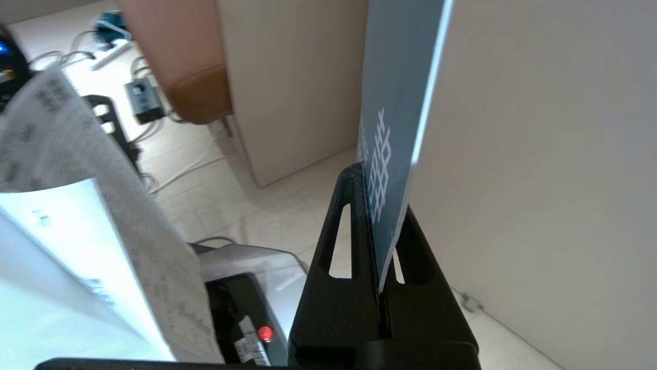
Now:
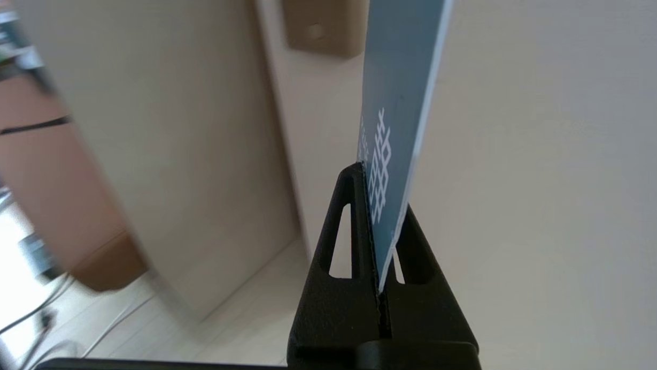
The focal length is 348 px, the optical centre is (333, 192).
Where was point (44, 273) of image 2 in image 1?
[138, 115]
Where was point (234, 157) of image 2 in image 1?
[334, 24]
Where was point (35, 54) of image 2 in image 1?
out of view
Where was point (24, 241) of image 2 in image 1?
[128, 85]
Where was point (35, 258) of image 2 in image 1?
[134, 101]
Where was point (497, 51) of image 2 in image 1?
out of view
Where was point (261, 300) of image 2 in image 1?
[319, 185]
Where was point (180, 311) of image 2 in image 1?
[244, 175]
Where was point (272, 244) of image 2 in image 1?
[341, 138]
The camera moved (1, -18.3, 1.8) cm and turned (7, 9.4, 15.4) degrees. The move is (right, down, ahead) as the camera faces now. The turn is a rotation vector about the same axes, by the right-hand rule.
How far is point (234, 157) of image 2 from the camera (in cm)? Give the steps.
Same point in image 1: (334, 24)
Lens distortion: small
With the camera's turn undone = (334, 24) rotated by (-7, -9.4, -15.4) degrees = (240, 83)
Parallax in y = 83 - 157 = -74 px
Pixels from centre = 83 - 192 = -109 px
Depth = (focal length * move down - pixels from centre * move ahead) / parallax = (348 * (-18.3) - (-109) * 1.8) / (-74) = (-6368.4 - (-196.2)) / (-74) = -6172.2 / (-74) = 83.4 cm
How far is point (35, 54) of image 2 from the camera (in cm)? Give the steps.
Same point in image 1: out of view, so can't triangulate
Depth ≈ 48.6 cm
